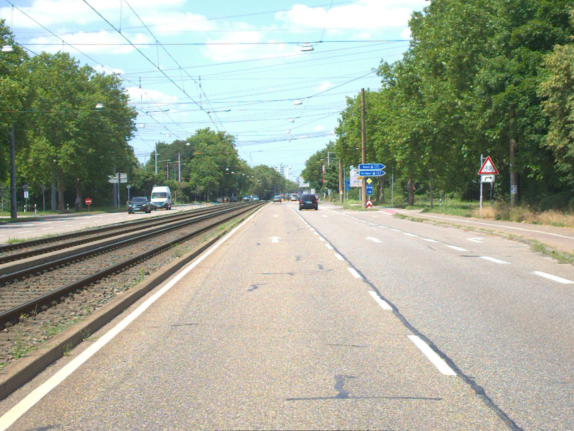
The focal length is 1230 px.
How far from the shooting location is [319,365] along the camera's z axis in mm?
11549

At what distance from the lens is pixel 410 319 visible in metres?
15.8

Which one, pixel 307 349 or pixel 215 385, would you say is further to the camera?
pixel 307 349

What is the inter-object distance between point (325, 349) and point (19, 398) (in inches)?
166

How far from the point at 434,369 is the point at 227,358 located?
2.07m

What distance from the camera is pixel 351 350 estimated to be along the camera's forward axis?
12.8 metres

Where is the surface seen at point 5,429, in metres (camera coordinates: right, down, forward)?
(-1.91, 1.44, 8.36)

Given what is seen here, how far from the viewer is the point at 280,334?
1423 cm

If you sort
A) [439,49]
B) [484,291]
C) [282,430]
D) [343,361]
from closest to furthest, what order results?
[282,430]
[343,361]
[484,291]
[439,49]

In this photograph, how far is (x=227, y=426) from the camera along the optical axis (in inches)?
335

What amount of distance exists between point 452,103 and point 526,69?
16565mm

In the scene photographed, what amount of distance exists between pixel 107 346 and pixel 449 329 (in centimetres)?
435

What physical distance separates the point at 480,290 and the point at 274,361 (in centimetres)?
929

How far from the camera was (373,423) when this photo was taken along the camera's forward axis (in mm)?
8615

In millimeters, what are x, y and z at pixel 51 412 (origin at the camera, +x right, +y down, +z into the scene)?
(-1718, 1432, 9001)

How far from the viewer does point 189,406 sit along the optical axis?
30.7 feet

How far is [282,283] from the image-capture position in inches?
871

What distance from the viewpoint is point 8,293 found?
64.5ft

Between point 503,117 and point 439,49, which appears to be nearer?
point 503,117

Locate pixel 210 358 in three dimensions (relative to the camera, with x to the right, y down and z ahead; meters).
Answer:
(-0.75, 1.39, 12.06)

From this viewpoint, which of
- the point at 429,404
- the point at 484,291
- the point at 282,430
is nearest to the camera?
the point at 282,430

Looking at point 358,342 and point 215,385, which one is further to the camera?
point 358,342

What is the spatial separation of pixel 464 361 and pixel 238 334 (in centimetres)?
318
